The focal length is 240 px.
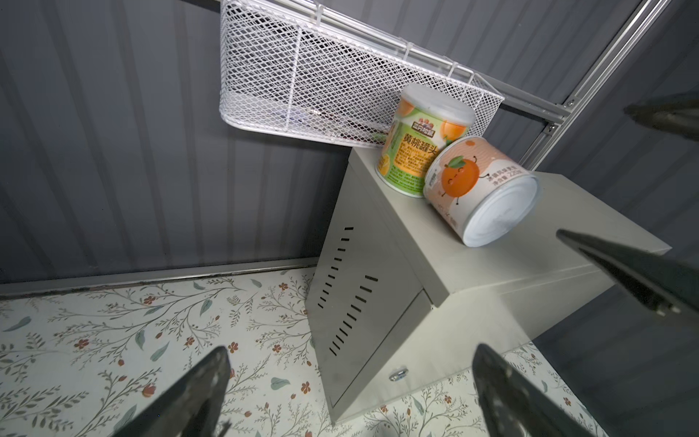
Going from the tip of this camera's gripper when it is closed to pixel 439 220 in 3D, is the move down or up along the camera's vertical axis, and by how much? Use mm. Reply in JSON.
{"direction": "up", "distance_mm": 49}

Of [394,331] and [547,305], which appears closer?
[394,331]

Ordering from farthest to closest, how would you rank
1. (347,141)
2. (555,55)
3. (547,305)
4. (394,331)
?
(555,55)
(547,305)
(347,141)
(394,331)

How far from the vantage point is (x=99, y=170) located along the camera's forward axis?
357 mm

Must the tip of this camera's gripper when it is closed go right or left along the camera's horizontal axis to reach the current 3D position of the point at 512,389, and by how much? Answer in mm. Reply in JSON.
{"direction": "right", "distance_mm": 49}

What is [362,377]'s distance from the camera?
0.988ft

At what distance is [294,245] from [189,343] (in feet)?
0.882

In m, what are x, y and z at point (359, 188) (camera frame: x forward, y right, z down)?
(0.303, 0.011, -0.035)

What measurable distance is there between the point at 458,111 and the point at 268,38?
0.668 ft

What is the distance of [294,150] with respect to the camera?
441 millimetres

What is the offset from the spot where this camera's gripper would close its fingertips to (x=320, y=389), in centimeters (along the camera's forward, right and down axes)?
(32.9, -4.9, 22.5)

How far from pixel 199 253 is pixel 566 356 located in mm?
926

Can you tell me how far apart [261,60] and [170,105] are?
0.546 feet

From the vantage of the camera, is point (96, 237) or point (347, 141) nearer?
point (347, 141)

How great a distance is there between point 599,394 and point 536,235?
595mm

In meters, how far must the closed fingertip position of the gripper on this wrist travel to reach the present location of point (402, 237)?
0.147

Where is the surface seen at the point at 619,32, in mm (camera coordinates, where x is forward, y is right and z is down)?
(524, 578, -372)

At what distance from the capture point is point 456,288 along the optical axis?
18.4 centimetres

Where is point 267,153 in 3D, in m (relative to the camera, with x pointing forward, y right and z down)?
(0.429, -0.144, -0.106)

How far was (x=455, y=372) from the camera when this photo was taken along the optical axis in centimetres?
48.6

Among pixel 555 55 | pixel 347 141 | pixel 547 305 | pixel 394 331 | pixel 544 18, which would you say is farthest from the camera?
pixel 555 55

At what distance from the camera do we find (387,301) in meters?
0.251

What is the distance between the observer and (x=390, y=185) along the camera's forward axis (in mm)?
265

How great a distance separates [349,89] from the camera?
31.7cm

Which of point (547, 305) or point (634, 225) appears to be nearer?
point (547, 305)

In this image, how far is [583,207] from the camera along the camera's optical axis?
0.432 meters

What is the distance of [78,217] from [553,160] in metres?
1.026
